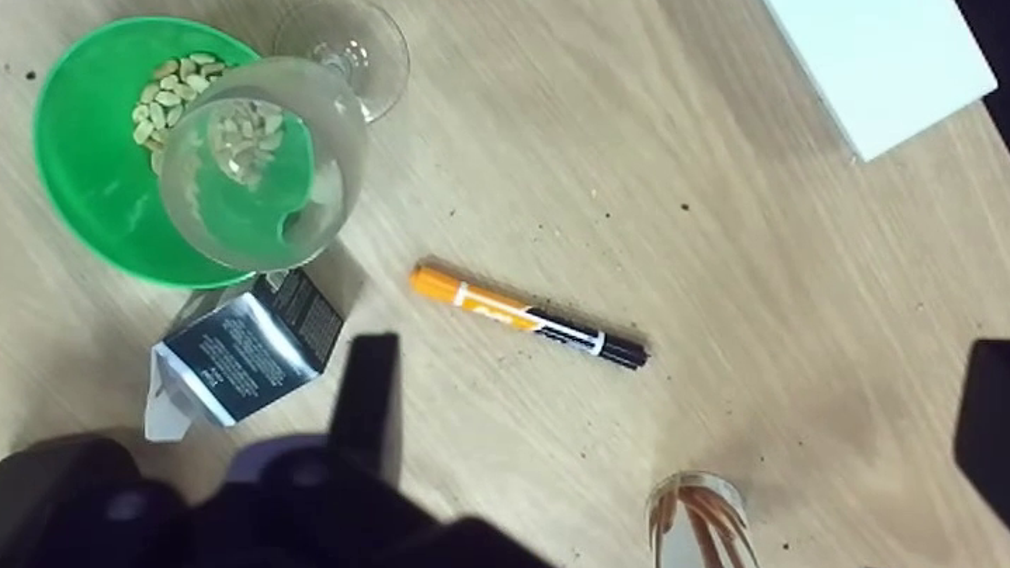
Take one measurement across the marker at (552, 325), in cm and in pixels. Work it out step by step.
Actual size ≈ 15.8 cm
Opposite edges: (411, 275), (645, 359)
Size in the image = √((645 − 411)² + (359 − 275)²) = 249 px
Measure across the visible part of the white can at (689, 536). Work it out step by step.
Actual size ≈ 6.1 cm
Opposite edges: (650, 541), (746, 529)
Size in the image = √((746 − 650)² + (541 − 529)²) = 97 px
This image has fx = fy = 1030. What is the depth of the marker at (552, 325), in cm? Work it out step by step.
Distance = focal length × actual size ÷ size in the image = 1030 × 15.8 ÷ 249 = 65.4 cm
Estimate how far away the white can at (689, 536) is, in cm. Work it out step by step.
Distance = focal length × actual size ÷ size in the image = 1030 × 6.1 ÷ 97 = 64.8 cm
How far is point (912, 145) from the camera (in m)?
0.610
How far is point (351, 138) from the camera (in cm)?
45.0
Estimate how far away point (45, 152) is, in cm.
58.1
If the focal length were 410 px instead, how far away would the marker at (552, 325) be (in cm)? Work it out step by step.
Distance = focal length × actual size ÷ size in the image = 410 × 15.8 ÷ 249 = 26.0 cm
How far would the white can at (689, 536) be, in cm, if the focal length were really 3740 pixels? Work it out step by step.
Distance = focal length × actual size ÷ size in the image = 3740 × 6.1 ÷ 97 = 235.2 cm
